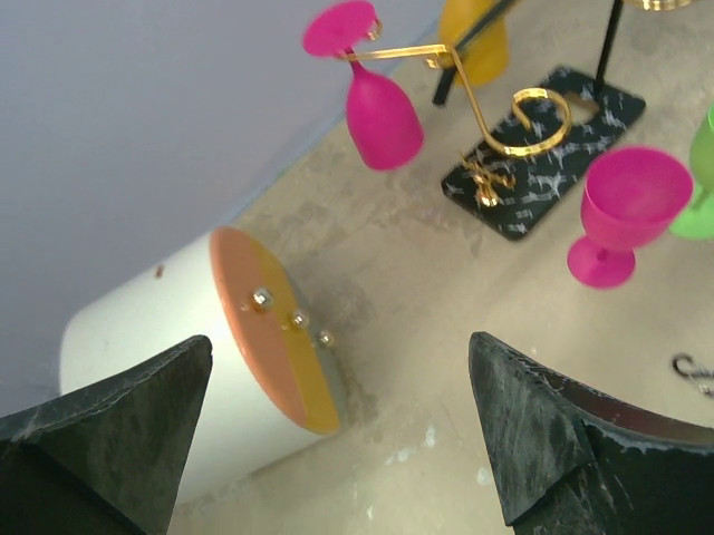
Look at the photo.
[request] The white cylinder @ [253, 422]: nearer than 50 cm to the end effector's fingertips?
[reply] yes
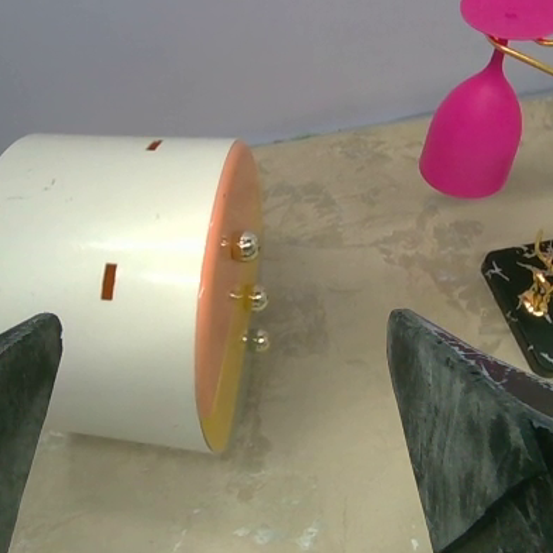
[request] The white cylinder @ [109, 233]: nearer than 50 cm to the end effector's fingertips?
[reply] yes
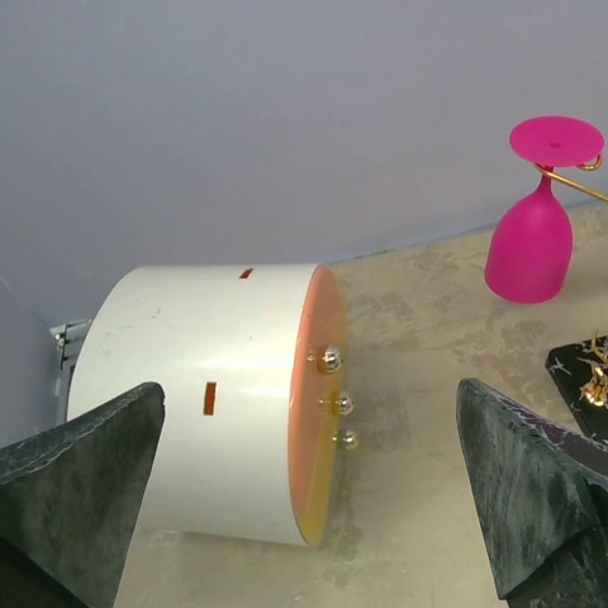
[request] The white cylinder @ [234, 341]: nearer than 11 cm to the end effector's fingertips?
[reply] no
